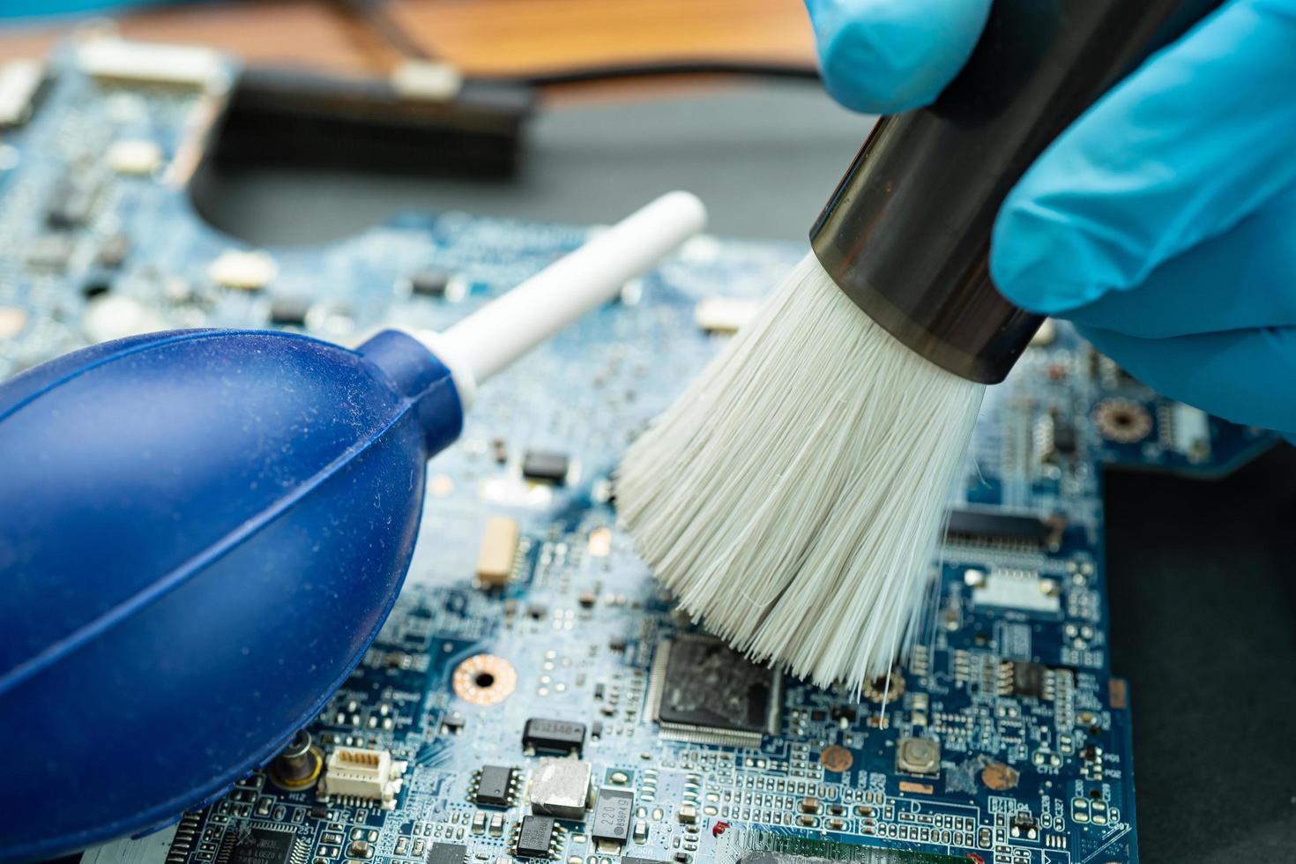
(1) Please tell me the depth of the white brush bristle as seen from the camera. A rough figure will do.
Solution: 24 cm
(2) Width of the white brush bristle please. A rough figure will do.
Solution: 4 cm
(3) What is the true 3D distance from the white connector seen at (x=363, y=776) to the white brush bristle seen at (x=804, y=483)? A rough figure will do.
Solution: 6 cm
